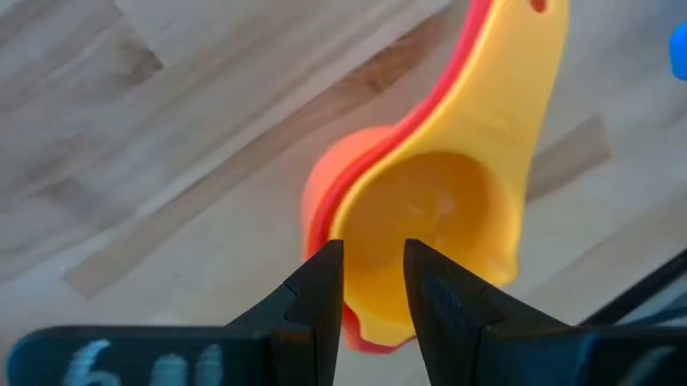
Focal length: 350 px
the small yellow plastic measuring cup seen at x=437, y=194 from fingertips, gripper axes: 25 millimeters right, 10 millimeters up, 31 millimeters forward
